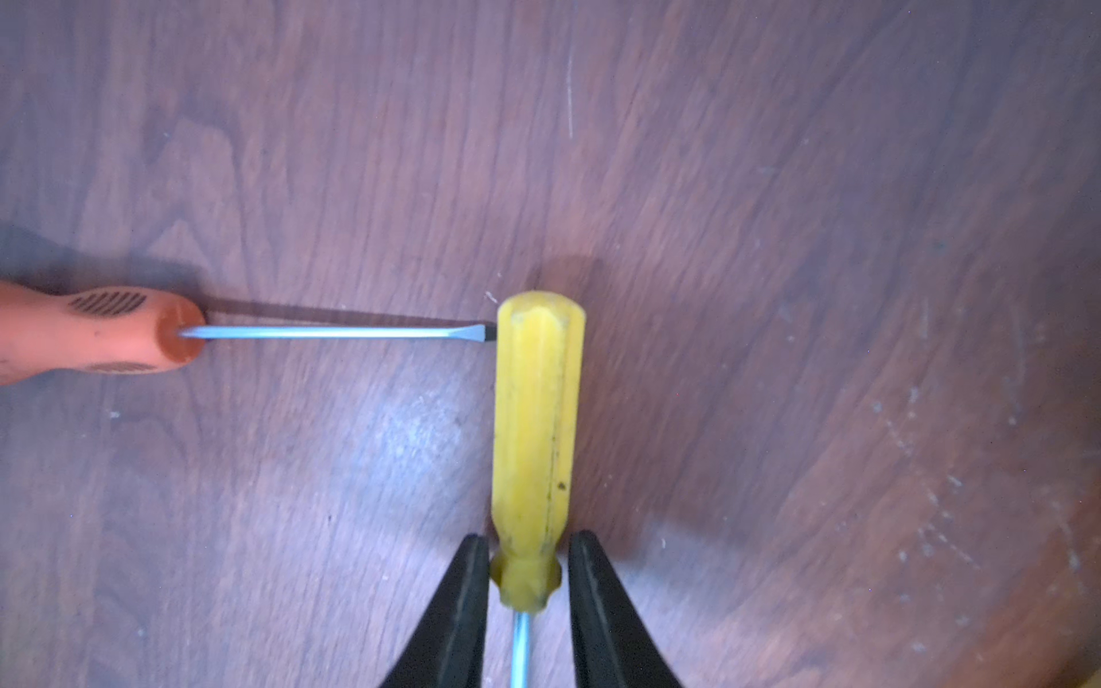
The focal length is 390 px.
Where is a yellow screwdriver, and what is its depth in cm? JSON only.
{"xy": [541, 321], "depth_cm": 7.5}
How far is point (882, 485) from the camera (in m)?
0.093
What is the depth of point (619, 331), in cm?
8.9
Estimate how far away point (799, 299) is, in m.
0.085
